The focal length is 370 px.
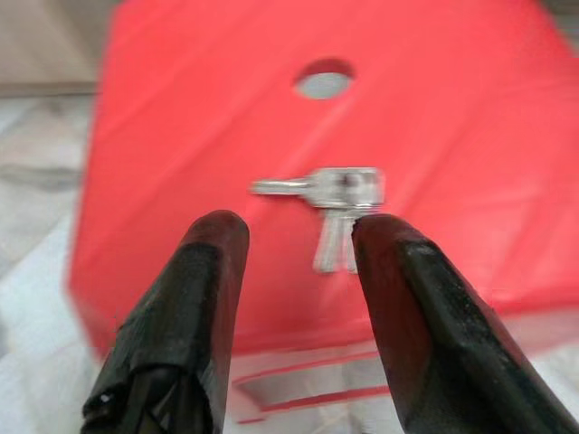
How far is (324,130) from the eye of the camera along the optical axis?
0.174 meters

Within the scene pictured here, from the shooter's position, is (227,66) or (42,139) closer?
(227,66)

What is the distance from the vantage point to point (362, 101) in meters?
0.180

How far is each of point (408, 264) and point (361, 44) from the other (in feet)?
0.549

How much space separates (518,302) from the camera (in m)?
0.135

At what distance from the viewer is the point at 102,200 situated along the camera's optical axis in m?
0.174

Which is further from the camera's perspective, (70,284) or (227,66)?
(227,66)

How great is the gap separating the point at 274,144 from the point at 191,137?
0.143 ft

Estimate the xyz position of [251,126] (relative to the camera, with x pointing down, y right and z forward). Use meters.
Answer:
(-0.044, -0.016, 0.182)

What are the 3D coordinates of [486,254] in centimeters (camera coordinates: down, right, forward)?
(1.6, 7.8, 13.9)

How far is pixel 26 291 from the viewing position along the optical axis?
0.649 metres

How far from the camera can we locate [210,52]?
0.211 meters

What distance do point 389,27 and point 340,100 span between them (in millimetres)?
60

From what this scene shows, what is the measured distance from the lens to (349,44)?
0.654 feet

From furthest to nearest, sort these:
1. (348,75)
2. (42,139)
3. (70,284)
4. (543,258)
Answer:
1. (42,139)
2. (348,75)
3. (70,284)
4. (543,258)

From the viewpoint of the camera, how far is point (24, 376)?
22.77 inches

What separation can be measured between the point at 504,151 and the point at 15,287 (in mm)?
781

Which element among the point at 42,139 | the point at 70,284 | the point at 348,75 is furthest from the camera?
the point at 42,139

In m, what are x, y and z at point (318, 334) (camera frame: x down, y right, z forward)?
(0.046, 0.013, 0.137)

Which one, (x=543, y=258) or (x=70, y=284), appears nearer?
(x=543, y=258)

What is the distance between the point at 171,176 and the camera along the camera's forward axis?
0.571 feet

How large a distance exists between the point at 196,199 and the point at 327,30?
0.410 feet

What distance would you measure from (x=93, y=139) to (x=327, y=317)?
15.4 centimetres
